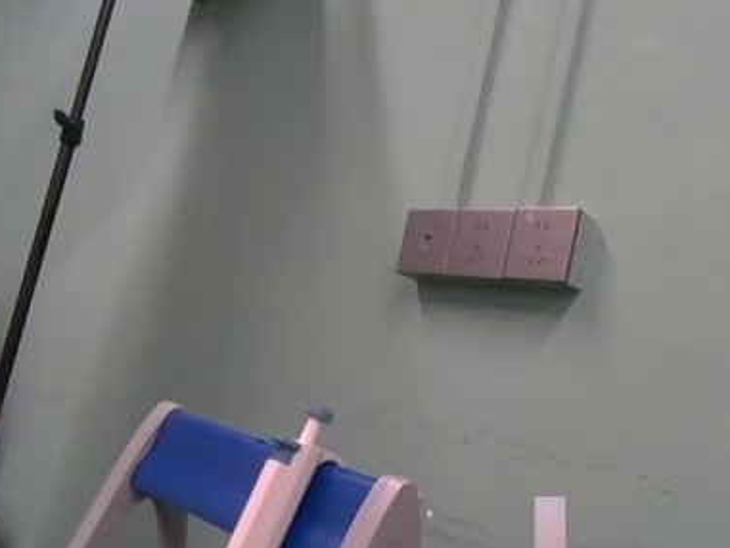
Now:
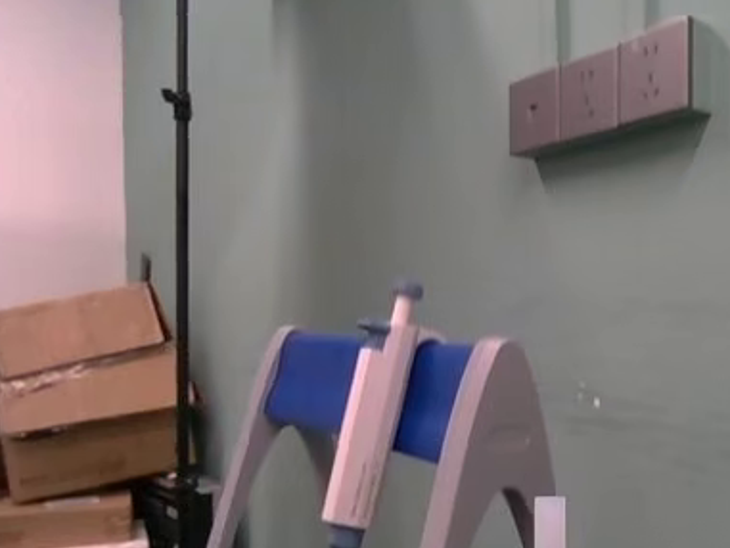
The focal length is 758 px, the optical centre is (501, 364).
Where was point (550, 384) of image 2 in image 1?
hidden
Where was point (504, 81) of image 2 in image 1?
[404, 205]
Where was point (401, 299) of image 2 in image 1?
[312, 422]
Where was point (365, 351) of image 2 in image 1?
[271, 462]
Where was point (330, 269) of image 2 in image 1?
[180, 320]
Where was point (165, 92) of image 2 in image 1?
[58, 113]
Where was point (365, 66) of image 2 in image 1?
[266, 140]
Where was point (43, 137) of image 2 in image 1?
out of view
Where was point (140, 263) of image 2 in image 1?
out of view
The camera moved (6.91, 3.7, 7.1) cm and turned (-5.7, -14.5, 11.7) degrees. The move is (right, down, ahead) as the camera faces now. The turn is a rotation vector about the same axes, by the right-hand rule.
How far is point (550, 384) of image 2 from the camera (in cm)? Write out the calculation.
Match in image 1: hidden, so can't triangulate
Depth ≈ 91.9 cm
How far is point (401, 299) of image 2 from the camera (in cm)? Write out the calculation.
Match in image 1: (312, 422)
Lens distortion: small
With the camera's turn undone = (312, 422) rotated by (5.7, 14.5, -11.7) degrees = (514, 363)
Shift in x = 514 − 401 = 113 px
Pixels from centre = 514 − 501 = 13 px
Depth = (focal length × move right − pixels from centre × move ahead) ÷ shift = (758 × 6.91 − 13 × 7.1) ÷ 113 = (5237.78 − 92.3) ÷ 113 = 5145.48 ÷ 113 = 45.5 cm
